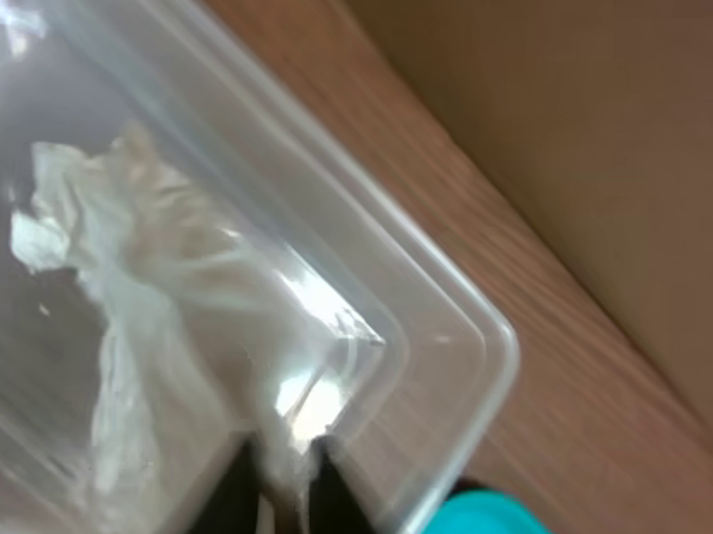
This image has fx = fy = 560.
What's the camera's distance to the point at [401, 54]? (Unit: centimetres) A rough figure will do.
35 cm.

What's the camera's distance to the point at [445, 110]? (Unit: centimetres) A rough figure will do.
36 cm.

What's the camera's distance to the point at [114, 186]? (Unit: centimetres) A rough figure will do.
27 cm.

What's the camera's distance to the point at [105, 291]? (Unit: centimetres) A rough figure will do.
27 cm.

What's the camera's distance to the point at [567, 428]? (Unit: centimetres) A rough figure will do.
38 cm.

What's the camera's distance to the point at [705, 424]? (Unit: centimetres) A rough figure will do.
42 cm.

